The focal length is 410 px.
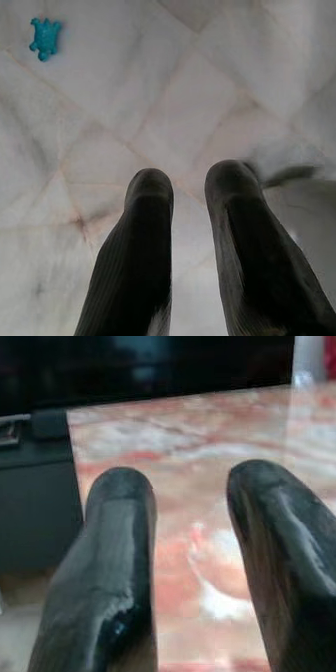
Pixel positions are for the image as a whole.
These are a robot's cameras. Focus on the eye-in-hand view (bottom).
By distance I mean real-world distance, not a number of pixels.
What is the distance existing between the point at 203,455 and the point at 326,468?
0.479ft

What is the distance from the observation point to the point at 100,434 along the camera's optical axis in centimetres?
63.8

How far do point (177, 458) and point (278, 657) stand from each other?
0.44 metres

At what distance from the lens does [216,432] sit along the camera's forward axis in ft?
2.00

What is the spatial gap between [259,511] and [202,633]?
0.17 meters

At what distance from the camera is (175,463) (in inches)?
19.47

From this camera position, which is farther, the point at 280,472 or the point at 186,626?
the point at 186,626

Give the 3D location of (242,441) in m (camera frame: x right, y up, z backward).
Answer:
(0.103, 0.087, -0.563)

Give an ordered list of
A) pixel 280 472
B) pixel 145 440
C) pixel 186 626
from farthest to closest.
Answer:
pixel 145 440
pixel 186 626
pixel 280 472

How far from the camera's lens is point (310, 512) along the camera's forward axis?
0.07 metres

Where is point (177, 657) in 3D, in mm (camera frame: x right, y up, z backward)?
(5, -83, -219)

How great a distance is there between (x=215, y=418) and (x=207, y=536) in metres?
0.40

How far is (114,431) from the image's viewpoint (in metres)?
0.64

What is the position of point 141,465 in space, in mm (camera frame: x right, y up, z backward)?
(-33, 47, -493)

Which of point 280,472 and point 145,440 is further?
point 145,440

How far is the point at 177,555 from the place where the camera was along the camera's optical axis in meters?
0.30

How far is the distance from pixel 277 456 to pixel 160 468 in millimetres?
145

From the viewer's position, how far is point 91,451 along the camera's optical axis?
56.2cm

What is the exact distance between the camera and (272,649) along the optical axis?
0.08 meters

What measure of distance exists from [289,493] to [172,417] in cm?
63.8

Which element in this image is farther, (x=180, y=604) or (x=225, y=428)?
(x=225, y=428)

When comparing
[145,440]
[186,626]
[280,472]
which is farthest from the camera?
[145,440]

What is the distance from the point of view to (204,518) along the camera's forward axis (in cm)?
35.5
